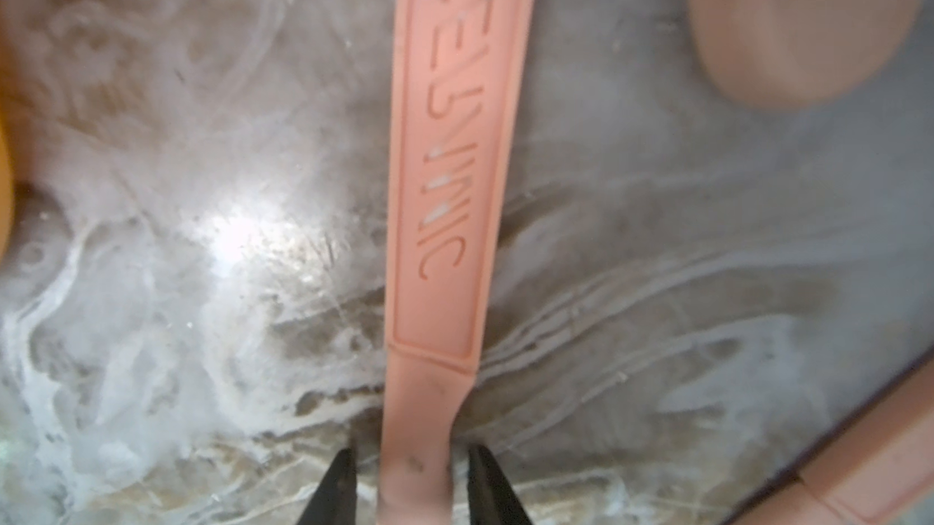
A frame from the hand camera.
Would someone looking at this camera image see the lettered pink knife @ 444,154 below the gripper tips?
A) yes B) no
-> B
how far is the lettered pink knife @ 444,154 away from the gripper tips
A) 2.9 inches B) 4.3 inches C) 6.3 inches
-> A
